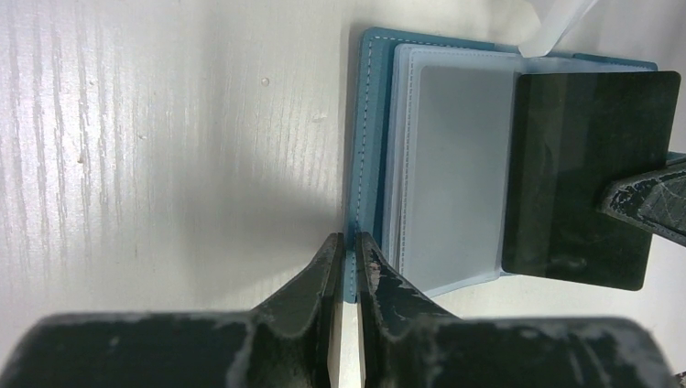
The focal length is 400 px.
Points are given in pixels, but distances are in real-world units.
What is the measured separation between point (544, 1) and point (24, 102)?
148 millimetres

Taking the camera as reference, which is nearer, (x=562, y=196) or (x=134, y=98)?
(x=134, y=98)

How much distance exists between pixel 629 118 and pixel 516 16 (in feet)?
0.191

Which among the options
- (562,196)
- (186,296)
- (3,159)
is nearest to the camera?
(3,159)

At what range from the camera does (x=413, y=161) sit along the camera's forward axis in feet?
0.474

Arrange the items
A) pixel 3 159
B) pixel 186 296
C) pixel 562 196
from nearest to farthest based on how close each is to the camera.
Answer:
pixel 3 159, pixel 186 296, pixel 562 196

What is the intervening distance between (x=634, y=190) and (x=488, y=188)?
5.1cm

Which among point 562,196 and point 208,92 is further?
point 562,196

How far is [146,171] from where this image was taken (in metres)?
0.121

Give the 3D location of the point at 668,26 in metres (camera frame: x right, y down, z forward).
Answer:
(0.161, -0.083, 0.189)

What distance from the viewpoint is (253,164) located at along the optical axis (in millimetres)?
132

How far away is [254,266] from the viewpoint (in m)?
0.142

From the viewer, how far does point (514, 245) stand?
169 mm

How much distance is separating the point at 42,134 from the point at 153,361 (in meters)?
0.106

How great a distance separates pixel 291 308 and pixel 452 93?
0.334ft

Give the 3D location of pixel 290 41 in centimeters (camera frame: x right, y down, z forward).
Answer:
(-1.7, -4.9, 12.6)

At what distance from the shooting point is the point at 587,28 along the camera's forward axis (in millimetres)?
170

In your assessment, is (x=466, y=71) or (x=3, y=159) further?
(x=466, y=71)

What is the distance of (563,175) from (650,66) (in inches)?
3.59

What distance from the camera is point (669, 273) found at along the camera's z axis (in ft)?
0.831

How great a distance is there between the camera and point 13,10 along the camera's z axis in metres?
0.100

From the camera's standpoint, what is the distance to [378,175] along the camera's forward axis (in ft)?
0.480

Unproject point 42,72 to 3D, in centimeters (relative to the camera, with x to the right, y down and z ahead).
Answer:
(-7.9, -3.2, 10.5)
